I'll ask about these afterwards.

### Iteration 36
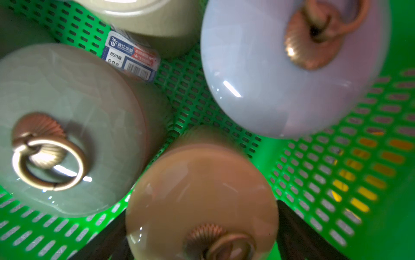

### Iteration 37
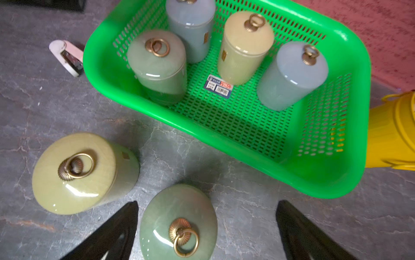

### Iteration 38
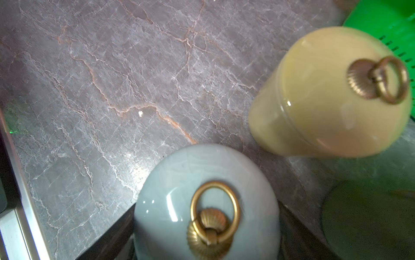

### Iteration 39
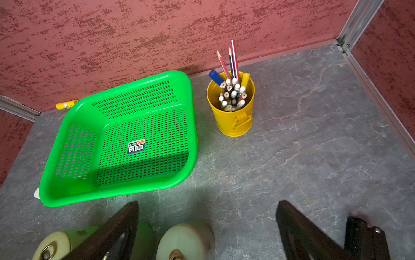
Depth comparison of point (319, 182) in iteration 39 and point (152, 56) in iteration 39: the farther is point (152, 56) in iteration 39.
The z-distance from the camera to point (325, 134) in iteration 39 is 32 cm.
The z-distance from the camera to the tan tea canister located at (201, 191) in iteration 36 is 7 cm.
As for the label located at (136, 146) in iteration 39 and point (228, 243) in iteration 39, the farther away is the label located at (136, 146) in iteration 39.
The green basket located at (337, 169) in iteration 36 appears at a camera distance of 10 cm.
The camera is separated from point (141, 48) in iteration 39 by 43 cm.
